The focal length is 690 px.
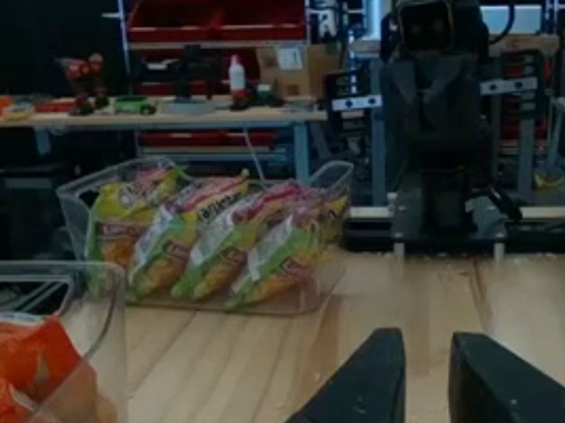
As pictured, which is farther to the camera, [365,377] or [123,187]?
[123,187]

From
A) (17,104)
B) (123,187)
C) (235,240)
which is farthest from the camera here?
(17,104)

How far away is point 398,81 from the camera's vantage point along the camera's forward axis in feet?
1.89

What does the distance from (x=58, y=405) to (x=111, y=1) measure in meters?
4.64

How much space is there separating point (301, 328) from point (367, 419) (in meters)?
0.52

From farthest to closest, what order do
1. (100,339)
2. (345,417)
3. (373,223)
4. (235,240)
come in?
(373,223) → (235,240) → (100,339) → (345,417)

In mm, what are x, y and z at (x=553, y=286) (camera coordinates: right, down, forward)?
(259, 72, 627)

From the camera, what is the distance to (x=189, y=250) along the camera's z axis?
0.64 m

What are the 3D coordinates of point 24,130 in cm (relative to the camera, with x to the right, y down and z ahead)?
(-116.0, -36.7, 332.5)

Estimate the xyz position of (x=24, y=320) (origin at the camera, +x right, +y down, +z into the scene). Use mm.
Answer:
(-138, 60, 390)

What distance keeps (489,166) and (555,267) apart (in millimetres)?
134

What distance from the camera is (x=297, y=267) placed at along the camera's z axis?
606mm

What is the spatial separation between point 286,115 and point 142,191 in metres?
2.31

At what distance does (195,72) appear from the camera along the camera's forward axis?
136.05 inches

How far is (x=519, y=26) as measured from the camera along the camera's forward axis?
2.58 m

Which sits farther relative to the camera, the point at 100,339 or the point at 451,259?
the point at 451,259

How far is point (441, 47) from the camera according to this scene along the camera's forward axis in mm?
574

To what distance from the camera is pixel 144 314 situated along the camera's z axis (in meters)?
0.64

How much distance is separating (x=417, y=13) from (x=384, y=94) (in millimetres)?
72

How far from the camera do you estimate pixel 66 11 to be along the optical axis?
4.60 meters

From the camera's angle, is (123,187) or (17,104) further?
(17,104)

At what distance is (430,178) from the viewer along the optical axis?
738 millimetres

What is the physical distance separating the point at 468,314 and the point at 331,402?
0.54 meters
